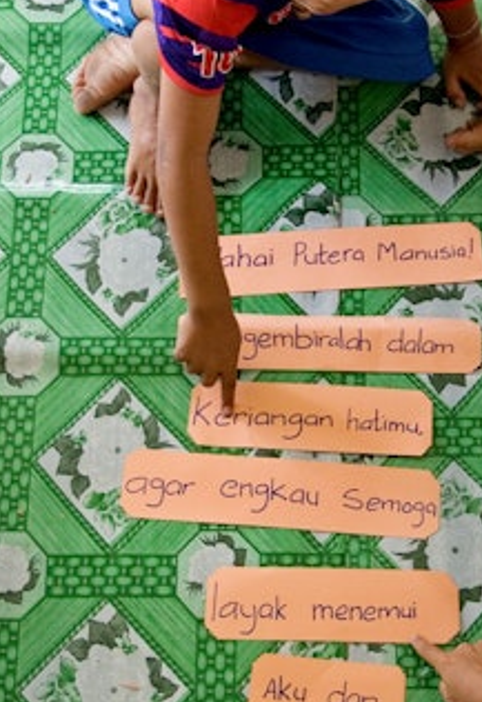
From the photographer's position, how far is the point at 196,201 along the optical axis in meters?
1.15

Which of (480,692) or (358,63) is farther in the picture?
(358,63)

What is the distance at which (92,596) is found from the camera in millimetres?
1194

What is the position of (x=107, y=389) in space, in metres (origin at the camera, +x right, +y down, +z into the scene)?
(-0.12, 0.04, 1.27)

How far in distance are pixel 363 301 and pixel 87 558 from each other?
1.13 feet

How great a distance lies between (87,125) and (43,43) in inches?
4.2

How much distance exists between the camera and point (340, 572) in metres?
1.19

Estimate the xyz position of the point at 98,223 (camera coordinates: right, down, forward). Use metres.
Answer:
(-0.13, -0.12, 1.34)

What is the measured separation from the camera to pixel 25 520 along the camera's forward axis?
48.2 inches

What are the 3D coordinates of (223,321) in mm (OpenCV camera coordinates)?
(-15, -25, 1196)

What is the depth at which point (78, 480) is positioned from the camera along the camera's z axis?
1238 mm

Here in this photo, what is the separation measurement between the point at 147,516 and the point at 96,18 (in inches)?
19.6

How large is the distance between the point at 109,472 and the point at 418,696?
335 mm

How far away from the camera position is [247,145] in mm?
1358

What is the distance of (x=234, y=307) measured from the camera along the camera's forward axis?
1.29 metres

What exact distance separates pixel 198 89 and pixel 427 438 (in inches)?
14.4

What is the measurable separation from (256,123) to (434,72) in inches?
7.0

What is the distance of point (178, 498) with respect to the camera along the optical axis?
122 centimetres

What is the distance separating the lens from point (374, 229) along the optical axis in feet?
4.31

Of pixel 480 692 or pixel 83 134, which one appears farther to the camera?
pixel 83 134
